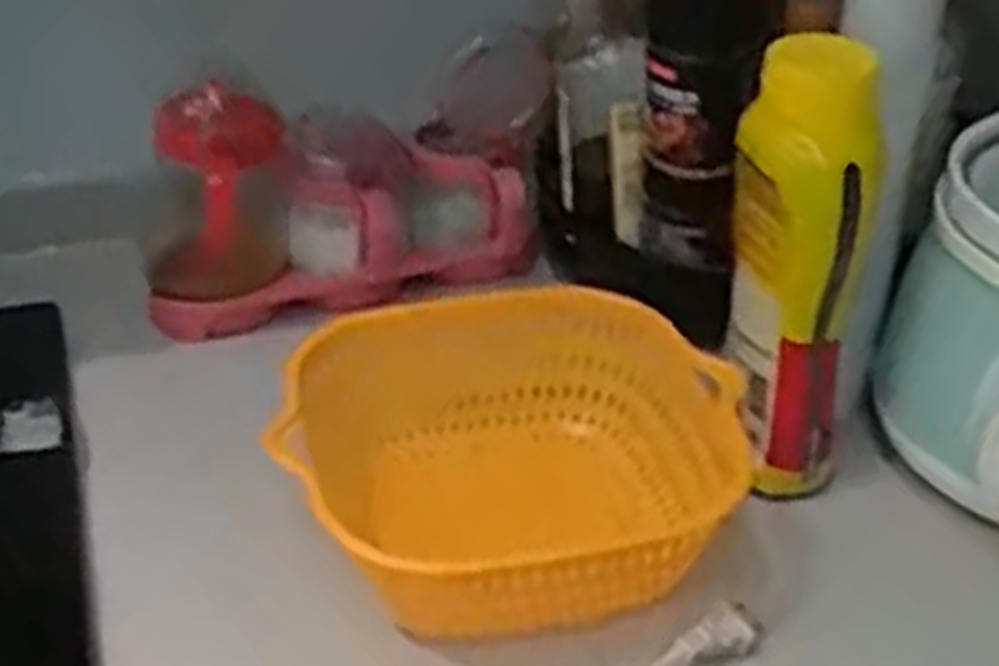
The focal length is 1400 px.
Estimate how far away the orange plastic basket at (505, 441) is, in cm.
76.5
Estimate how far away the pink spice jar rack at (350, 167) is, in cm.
97.5
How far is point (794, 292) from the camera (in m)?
0.71
